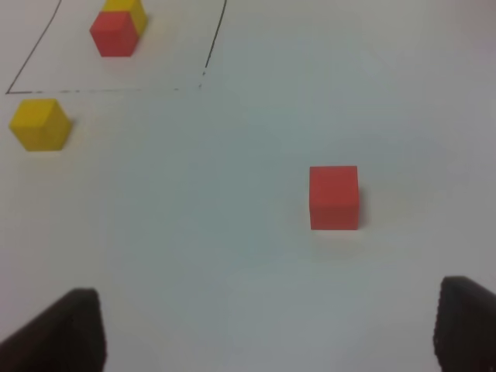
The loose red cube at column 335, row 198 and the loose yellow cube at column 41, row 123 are 12.2 inches apart.
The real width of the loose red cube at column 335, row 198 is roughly 1.6 inches.
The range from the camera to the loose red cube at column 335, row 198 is 15.1 inches.
